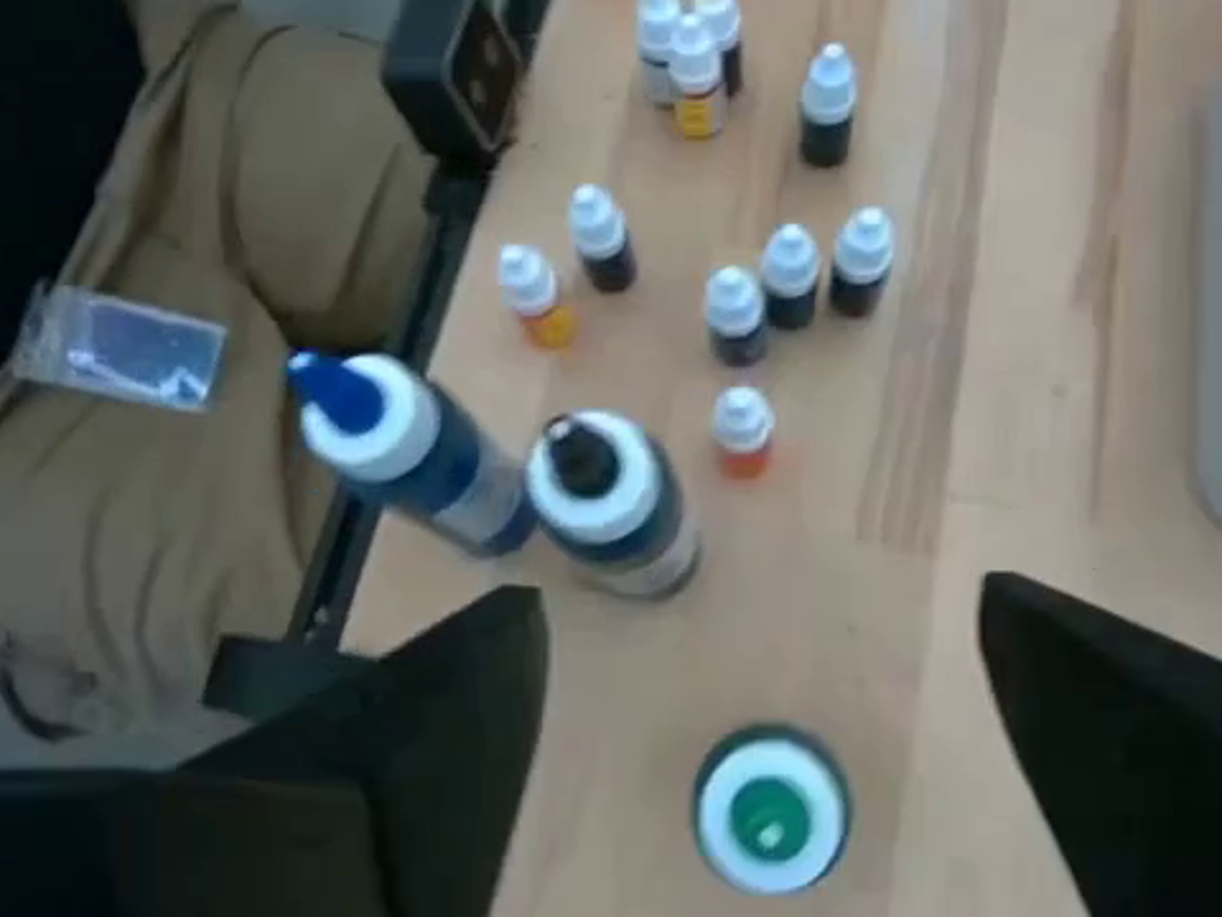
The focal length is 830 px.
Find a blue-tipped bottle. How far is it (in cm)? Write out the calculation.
Pixel: (393, 434)
Edge pixels: (364, 495), (456, 403)
Apparent span = sqrt((456 - 364)^2 + (495 - 403)^2) = 130 px
Actual span: about 3.2 cm
Distance = focal length * actual span / apparent span = 830 * 3.2 / 130 = 20.4 cm
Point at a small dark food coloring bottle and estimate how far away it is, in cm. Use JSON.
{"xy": [864, 253], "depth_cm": 25.4}
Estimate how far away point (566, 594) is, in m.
0.269
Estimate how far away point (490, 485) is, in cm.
23.3
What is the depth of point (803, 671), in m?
0.254
